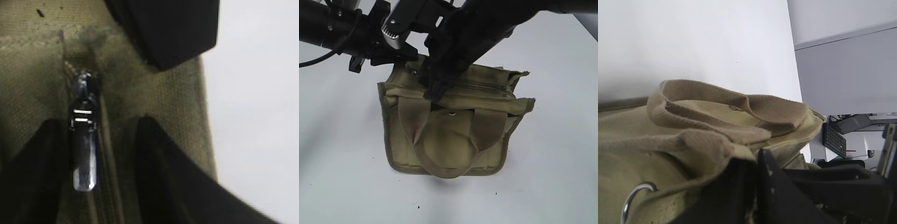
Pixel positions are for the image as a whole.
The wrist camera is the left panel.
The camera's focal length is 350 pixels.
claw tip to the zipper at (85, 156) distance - 1.0 centimeters
